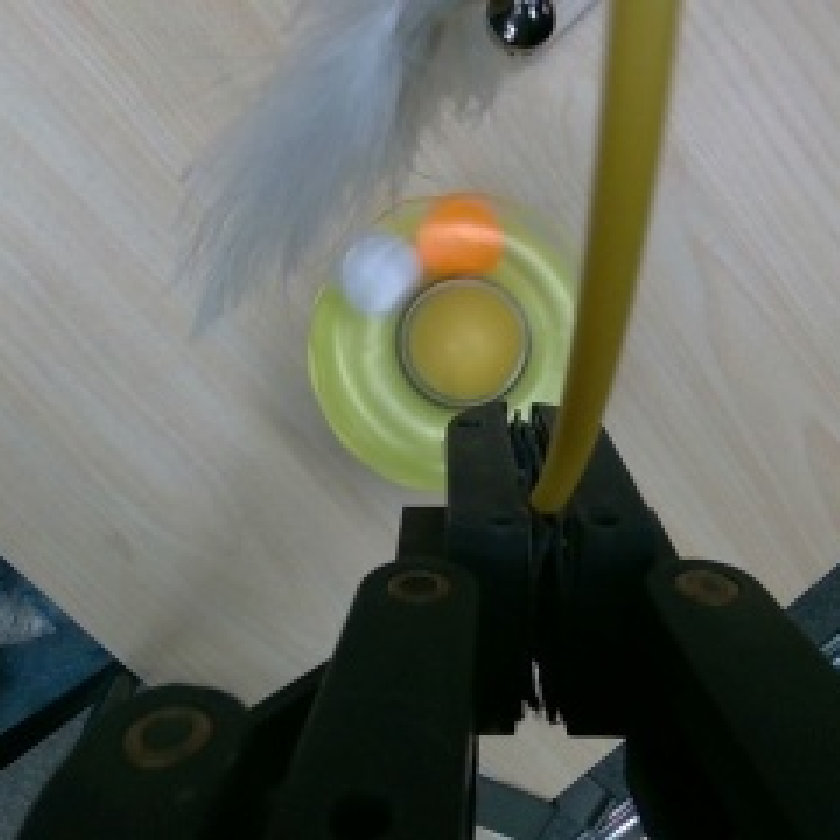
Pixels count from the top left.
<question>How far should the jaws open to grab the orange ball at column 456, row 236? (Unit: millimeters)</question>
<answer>23</answer>
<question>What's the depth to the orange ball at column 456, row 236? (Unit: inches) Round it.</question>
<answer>8</answer>
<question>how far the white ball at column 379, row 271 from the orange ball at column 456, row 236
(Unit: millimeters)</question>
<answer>23</answer>
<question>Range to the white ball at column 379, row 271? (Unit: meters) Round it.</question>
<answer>0.20</answer>
